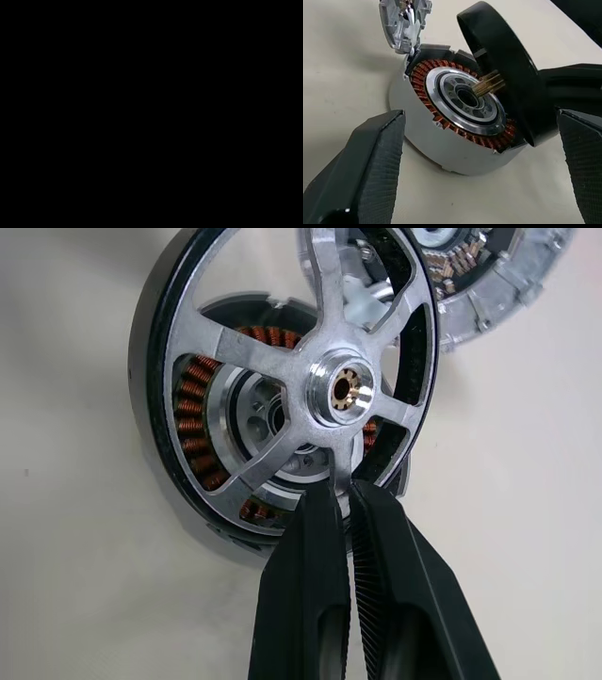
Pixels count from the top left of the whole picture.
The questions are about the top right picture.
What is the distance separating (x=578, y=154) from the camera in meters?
0.090

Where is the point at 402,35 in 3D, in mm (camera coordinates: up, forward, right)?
(44, 165, -28)

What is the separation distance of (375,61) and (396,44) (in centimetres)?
5.3

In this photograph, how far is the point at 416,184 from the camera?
154mm

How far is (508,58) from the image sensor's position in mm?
148

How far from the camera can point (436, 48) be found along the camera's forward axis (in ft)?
0.666

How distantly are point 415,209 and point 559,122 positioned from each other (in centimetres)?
7.9

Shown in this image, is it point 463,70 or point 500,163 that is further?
point 463,70

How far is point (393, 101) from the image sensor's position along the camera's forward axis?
174 millimetres

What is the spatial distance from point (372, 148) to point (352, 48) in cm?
14.8

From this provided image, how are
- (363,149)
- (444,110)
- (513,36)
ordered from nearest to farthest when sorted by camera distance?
(363,149) → (513,36) → (444,110)

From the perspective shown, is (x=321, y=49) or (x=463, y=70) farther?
(x=463, y=70)

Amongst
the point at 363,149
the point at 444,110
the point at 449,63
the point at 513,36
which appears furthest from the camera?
the point at 449,63

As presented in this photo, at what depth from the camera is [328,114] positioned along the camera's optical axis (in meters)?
0.155

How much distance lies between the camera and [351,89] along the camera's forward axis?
0.175 meters

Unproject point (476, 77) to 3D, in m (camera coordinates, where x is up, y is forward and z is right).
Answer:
(0.026, 0.217, 0.018)

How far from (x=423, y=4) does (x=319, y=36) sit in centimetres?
7.2

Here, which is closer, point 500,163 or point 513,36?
point 513,36

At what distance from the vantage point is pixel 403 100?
0.543ft

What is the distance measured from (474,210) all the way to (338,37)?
5.62 inches

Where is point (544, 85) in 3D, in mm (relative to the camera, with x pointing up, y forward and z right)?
(13, 147, 46)

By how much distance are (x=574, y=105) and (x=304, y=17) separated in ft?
0.599

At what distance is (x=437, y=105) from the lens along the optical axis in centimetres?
17.1
